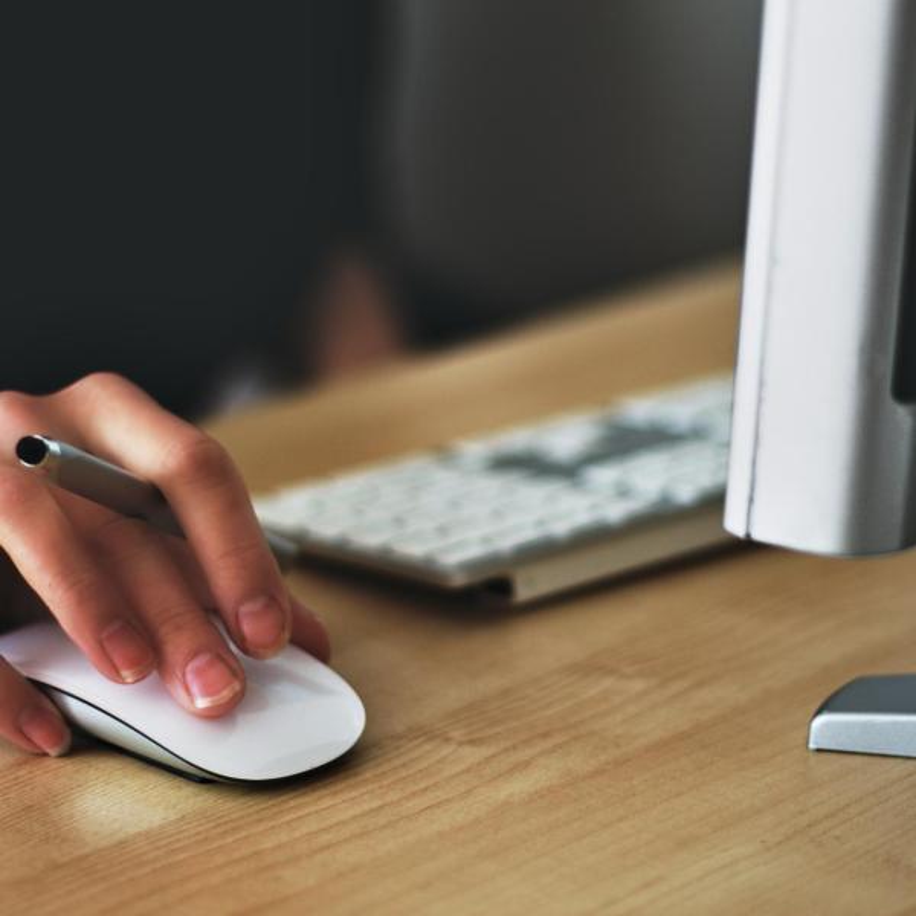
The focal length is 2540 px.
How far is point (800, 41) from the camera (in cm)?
68.3
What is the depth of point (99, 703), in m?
0.74
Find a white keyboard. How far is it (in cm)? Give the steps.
Position in the image: (530, 499)
Edge pixels: (264, 522), (727, 463)
Apparent span = sqrt((727 - 264)**2 + (522 - 463)**2) = 467 px
Real span ~ 17.2 cm
Distance = focal length * real span / apparent span = 2540 * 17.2 / 467 = 93.6 cm
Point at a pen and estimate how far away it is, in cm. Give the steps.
Position in the image: (116, 487)
Edge pixels: (16, 445), (290, 561)
Apparent span = sqrt((290 - 16)**2 + (561 - 445)**2) = 298 px
Real span ~ 8.8 cm
Distance = focal length * real span / apparent span = 2540 * 8.8 / 298 = 75.0 cm
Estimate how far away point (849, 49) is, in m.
0.68
